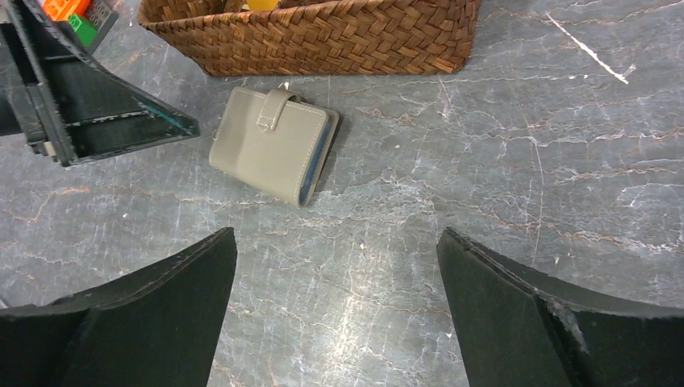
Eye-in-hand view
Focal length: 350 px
Right now, the woven basket located at (348, 36) is 0.143 m from the gripper tips.
The axial distance from the jaws to the card holder located at (277, 131) is 0.127 m.
Horizontally, the card holder located at (277, 131) is offset from the gripper to the left.
